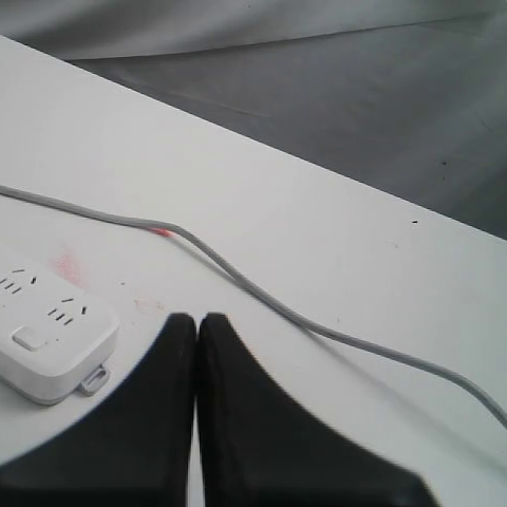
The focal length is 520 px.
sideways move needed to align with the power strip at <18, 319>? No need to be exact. left 0.10 m
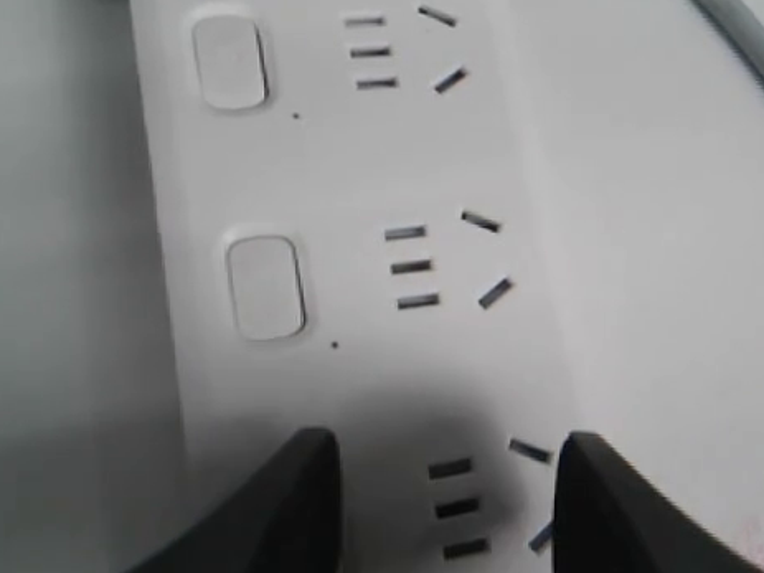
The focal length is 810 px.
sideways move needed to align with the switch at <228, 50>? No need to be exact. left 0.04 m
